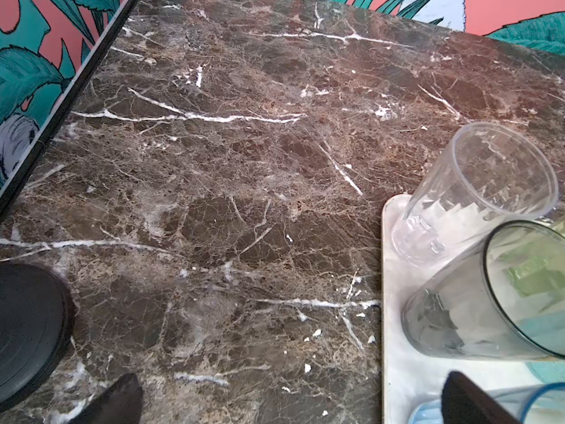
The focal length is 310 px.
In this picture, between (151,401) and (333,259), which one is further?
(333,259)

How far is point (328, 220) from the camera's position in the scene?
35.6 centimetres

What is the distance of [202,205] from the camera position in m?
0.347

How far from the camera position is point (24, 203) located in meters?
0.324

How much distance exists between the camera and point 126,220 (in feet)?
1.080

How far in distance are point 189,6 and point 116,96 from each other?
209mm

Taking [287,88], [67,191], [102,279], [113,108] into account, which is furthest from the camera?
[287,88]

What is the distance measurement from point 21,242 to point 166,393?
0.200 meters

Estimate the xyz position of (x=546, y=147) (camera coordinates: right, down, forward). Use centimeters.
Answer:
(40.1, -9.1, 45.5)

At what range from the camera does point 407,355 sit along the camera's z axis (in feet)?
0.967

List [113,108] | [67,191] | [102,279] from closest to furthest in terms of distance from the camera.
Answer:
[102,279], [67,191], [113,108]

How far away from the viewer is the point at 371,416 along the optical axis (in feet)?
0.891

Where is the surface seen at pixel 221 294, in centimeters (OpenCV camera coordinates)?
(-6.0, 7.7, 30.5)

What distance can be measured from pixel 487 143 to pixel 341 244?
16.6cm

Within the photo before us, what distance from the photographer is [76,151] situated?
1.177 ft

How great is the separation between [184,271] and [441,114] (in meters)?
0.419

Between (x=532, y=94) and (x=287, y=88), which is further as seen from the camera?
(x=532, y=94)

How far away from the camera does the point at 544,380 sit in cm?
29.5

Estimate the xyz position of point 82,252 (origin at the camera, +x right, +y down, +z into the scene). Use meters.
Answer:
(-0.198, 0.038, 0.308)

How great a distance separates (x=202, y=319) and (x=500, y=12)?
693 mm

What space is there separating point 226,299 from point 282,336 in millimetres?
64

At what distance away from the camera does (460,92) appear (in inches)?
19.25

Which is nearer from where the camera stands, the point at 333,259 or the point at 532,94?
the point at 333,259
